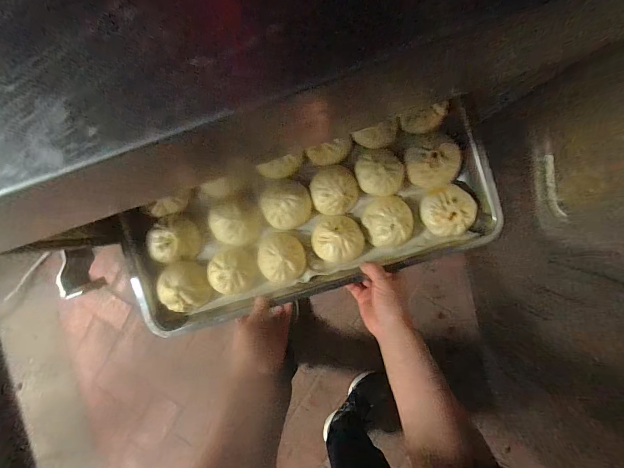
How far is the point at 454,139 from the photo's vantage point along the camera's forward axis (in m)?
0.508

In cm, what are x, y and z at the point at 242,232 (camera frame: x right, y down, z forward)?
(-11.5, -0.2, 50.8)

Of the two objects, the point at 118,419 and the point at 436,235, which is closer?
the point at 436,235

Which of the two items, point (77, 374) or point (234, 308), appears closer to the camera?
point (234, 308)

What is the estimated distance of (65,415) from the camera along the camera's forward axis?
3.577 ft

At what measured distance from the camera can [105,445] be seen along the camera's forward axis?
107.0cm

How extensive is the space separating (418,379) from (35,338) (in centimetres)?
124.1

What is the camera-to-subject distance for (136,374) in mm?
1058

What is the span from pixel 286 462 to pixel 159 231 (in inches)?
37.64

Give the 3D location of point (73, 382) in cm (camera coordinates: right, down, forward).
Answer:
(-84.3, 52.6, 108.9)

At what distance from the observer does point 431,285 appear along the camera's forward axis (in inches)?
41.79

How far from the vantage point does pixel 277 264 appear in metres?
0.488

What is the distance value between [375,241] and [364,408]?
2.247 ft

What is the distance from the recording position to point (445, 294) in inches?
40.72

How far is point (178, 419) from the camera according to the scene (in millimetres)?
1047

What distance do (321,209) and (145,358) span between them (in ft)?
3.039

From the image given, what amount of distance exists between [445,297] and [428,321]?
0.106 meters

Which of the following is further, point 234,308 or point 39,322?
point 39,322

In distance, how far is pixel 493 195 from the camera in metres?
0.488

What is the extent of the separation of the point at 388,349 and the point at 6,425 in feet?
4.610

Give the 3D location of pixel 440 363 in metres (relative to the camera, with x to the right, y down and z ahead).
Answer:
(0.440, 0.442, 1.050)
